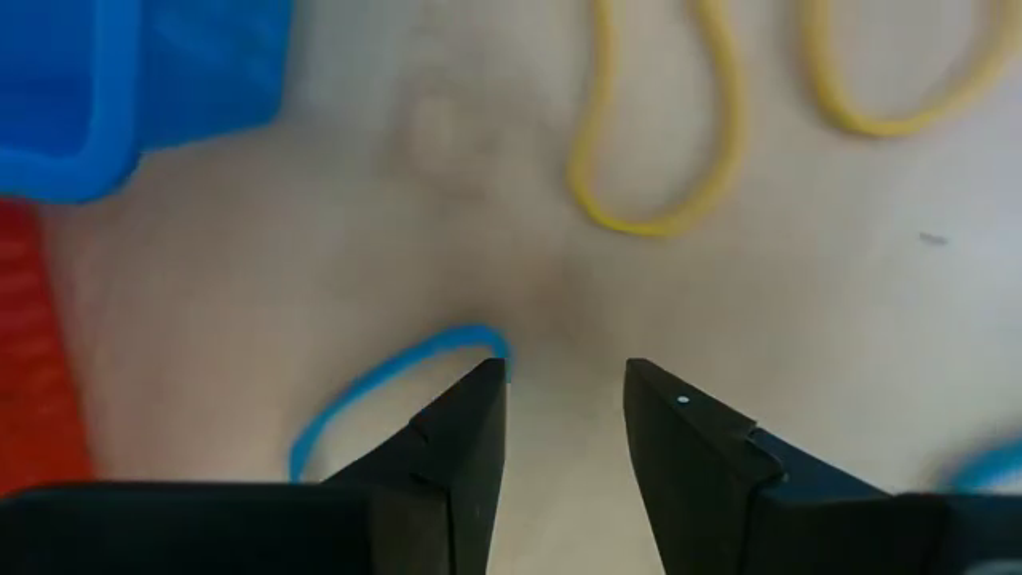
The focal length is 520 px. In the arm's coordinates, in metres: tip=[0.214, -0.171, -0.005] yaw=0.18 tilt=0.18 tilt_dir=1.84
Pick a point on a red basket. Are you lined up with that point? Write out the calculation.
Red basket: at (43, 452)
Where the gripper would land: (561, 372)
Offset right in the picture: about -0.118 m
Offset up in the picture: about -0.017 m
Picture right, in the arm's axes = (cos(yaw), sin(yaw)) = (cos(0.18), sin(0.18)) = (0.984, 0.179)
Picture up, in the arm's axes = (-sin(yaw), cos(yaw)) = (-0.179, 0.984)
Move = offset right * picture right + offset up * picture up = -0.118 * (0.984, 0.179) + (-0.017) * (-0.179, 0.984) = (-0.113, -0.038) m
New position = tip + move = (0.214, -0.171) + (-0.113, -0.038) = (0.101, -0.209) m
Distance to move = sqrt((-0.113)^2 + (-0.038)^2) = 0.119 m
Lined up (within 0.02 m)? 0.119 >= 0.02, so no
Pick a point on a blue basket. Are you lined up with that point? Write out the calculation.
Blue basket: at (136, 77)
Where the gripper would land: (561, 372)
Offset right in the picture: about -0.049 m
Offset up in the picture: about 0.052 m
Picture right, in the arm's axes = (cos(yaw), sin(yaw)) = (cos(0.18), sin(0.18)) = (0.984, 0.179)
Picture up, in the arm's axes = (-sin(yaw), cos(yaw)) = (-0.179, 0.984)
Move = offset right * picture right + offset up * picture up = -0.049 * (0.984, 0.179) + 0.052 * (-0.179, 0.984) = (-0.058, 0.042) m
New position = tip + move = (0.214, -0.171) + (-0.058, 0.042) = (0.156, -0.129) m
Distance to move = sqrt((-0.058)^2 + 0.042^2) = 0.072 m
Lined up (within 0.02 m)? 0.072 >= 0.02, so no
